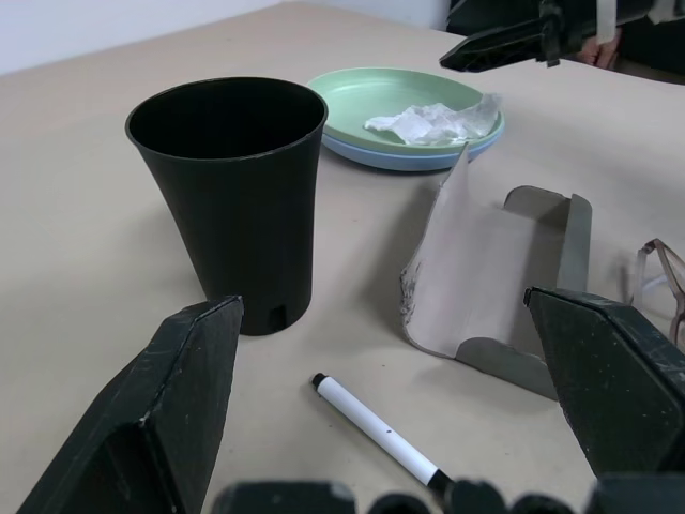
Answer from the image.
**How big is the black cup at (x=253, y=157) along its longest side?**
~116 mm

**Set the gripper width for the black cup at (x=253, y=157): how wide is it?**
~65 mm

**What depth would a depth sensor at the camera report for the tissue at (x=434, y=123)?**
~387 mm

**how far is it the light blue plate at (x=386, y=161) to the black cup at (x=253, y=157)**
~199 mm

